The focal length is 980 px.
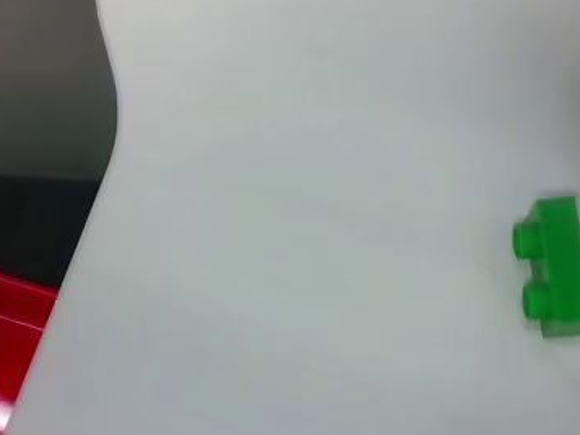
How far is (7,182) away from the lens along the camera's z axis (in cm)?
105.3

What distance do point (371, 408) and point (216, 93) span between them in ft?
0.310

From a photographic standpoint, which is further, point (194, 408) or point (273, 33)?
point (273, 33)

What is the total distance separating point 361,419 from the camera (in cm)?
23.5

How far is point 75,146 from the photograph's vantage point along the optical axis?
89.4cm

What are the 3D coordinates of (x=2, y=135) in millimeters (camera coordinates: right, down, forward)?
(-258, -73, 890)

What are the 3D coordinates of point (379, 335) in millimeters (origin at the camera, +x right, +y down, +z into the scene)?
(22, 29, 243)

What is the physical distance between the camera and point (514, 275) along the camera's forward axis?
0.817 ft

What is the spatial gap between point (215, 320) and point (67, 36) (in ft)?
1.699

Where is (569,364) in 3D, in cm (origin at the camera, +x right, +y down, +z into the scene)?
(6.8, 3.6, 24.1)

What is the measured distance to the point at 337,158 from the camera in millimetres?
261

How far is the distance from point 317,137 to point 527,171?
0.182 ft

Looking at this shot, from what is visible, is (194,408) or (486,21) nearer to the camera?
(194,408)

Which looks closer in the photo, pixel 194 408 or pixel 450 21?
pixel 194 408

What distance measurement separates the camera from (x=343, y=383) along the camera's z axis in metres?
0.239

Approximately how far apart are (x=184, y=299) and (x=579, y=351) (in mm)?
98

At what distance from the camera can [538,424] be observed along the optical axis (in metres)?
0.235

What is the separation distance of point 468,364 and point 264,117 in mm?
85

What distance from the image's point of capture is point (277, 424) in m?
0.235

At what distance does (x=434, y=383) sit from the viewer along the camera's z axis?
23.9cm

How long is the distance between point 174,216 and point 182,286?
0.063ft
